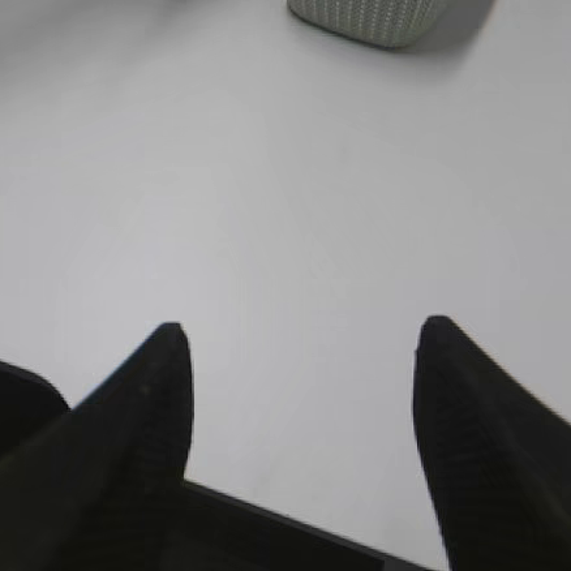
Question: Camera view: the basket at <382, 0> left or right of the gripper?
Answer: I'm going with right.

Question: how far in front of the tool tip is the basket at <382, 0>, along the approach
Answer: Approximately 15.7 inches.

